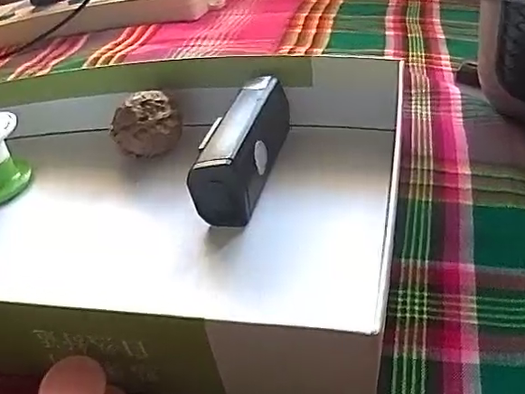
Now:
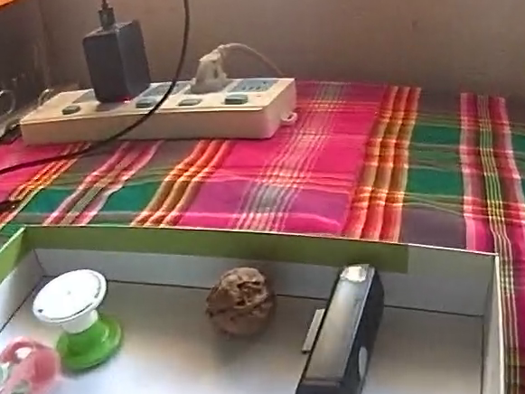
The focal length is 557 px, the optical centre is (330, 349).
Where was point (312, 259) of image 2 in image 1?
[217, 83]
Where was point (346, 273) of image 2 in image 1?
[248, 85]
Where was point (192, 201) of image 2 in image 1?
hidden
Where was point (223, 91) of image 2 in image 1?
out of view
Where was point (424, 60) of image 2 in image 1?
out of view
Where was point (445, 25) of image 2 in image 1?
out of view
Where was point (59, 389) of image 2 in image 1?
out of view
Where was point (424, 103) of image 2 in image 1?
out of view
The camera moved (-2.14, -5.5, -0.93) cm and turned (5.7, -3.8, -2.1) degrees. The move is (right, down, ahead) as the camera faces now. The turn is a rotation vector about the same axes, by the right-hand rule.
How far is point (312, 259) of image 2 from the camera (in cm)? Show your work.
Match in image 1: (217, 83)
Lens distortion: too large to triangulate
Depth ≈ 23.8 cm
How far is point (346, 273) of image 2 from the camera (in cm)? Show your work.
Match in image 1: (248, 85)
Lens distortion: too large to triangulate
Depth ≈ 22.4 cm
